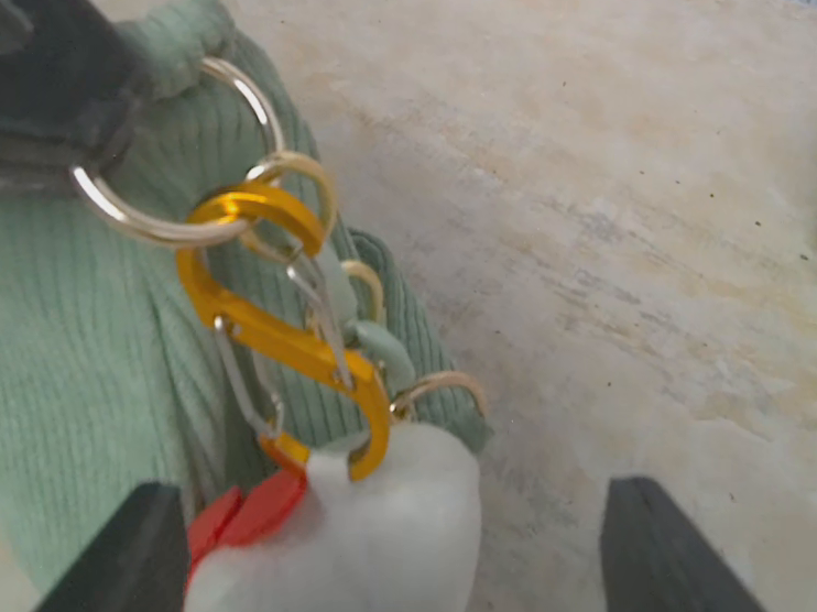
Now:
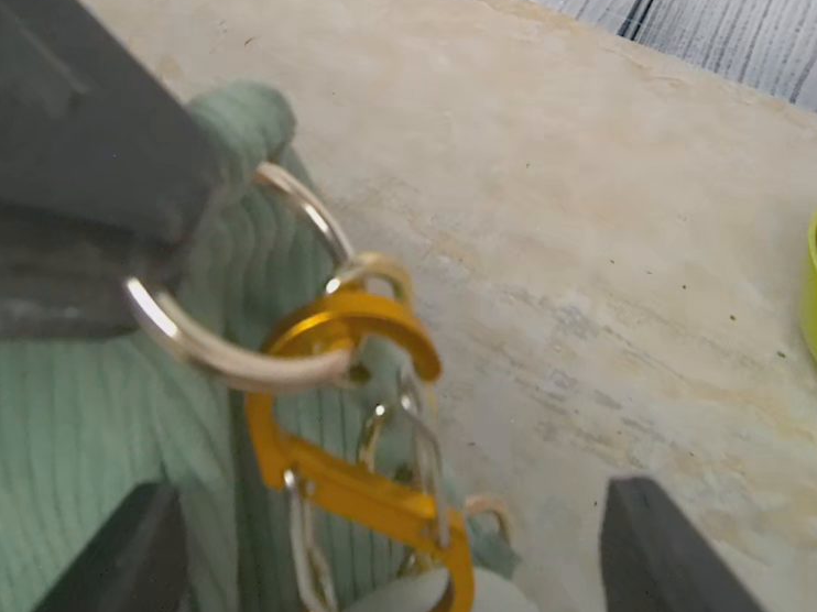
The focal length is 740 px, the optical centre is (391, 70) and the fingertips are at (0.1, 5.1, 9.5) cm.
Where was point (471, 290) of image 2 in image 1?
[503, 199]
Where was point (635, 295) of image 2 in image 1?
[662, 203]
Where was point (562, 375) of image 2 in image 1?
[585, 274]
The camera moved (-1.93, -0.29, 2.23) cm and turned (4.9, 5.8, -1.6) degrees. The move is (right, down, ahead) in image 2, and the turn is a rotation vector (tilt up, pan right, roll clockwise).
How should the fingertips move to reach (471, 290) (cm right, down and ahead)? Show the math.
Match in image 1: (503, 199)
Lens distortion: small
Without the rotation = (503, 199) rotated by (-4.9, -5.8, 1.6) degrees = (424, 266)
Disparity in x = 424 − 471 = -47 px
Pixels from centre = 424 − 391 = 33 px
Depth = (focal length × move right − pixels from centre × move ahead) / disparity = (740 × (-1.93) − 33 × 2.23) / (-47) = (-1428.2 − 73.59) / (-47) = -1501.79 / (-47) = 32.0 cm
Right of the camera ≈ 3.4 cm
Down from the camera ≈ 8.8 cm
From the fingertips = (right, down, depth) − fingertips = (3.4, 8.8, 32.0) − (0.1, 5.1, 9.5) = (3.3, 3.7, 22.5) cm
Between the fingers? no
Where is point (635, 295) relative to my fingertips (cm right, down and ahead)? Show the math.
Match in image 1: (662, 203)
Lens distortion: small
Without the rotation = (662, 203) rotated by (-4.9, -5.8, 1.6) degrees = (580, 271)
Disparity in x = 580 − 635 = -55 px
Pixels from centre = 580 − 391 = 189 px
Depth = (focal length × move right − pixels from centre × move ahead) / disparity = (740 × (-1.93) − 189 × 2.23) / (-55) = (-1428.2 − 421.47) / (-55) = -1849.67 / (-55) = 33.6 cm
Right of the camera ≈ 11.1 cm
Down from the camera ≈ 9.5 cm
From the fingertips = (right, down, depth) − fingertips = (11.1, 9.5, 33.6) − (0.1, 5.1, 9.5) = (11.0, 4.4, 24.1) cm
Between the fingers? no
